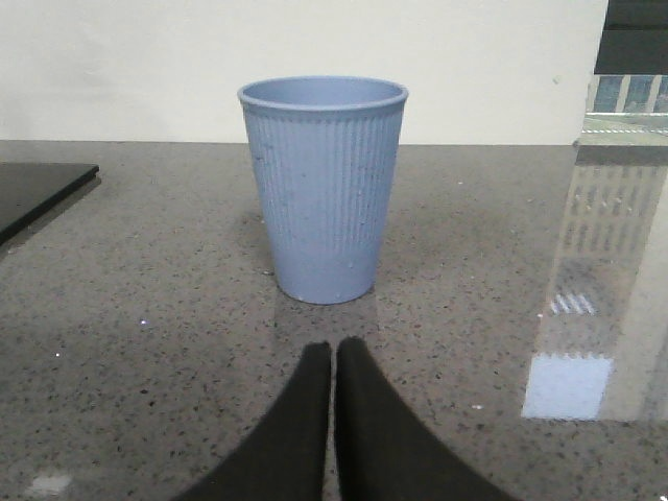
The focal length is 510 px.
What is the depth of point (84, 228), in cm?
36.1
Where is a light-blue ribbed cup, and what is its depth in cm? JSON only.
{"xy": [324, 133], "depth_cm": 21.9}
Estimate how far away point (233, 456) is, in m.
0.067
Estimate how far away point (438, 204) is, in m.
0.405
